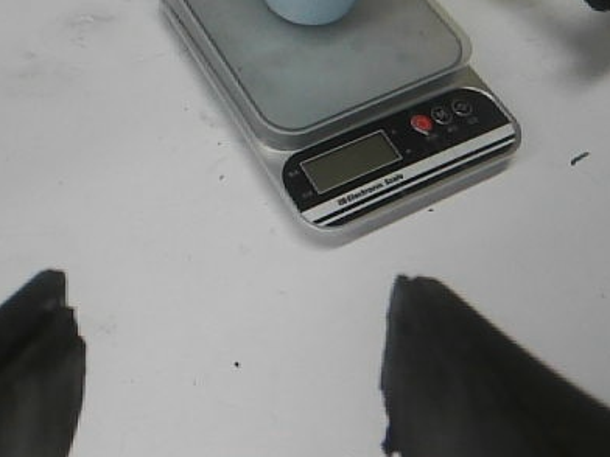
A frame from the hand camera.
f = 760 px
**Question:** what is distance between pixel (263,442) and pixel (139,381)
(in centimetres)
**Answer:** 6.4

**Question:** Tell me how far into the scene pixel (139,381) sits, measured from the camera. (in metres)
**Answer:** 0.364

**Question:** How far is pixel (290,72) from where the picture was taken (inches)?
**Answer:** 16.4

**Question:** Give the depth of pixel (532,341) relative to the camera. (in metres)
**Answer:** 0.405

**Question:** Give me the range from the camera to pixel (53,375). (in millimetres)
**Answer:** 104

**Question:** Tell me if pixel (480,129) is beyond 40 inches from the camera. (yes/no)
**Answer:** no

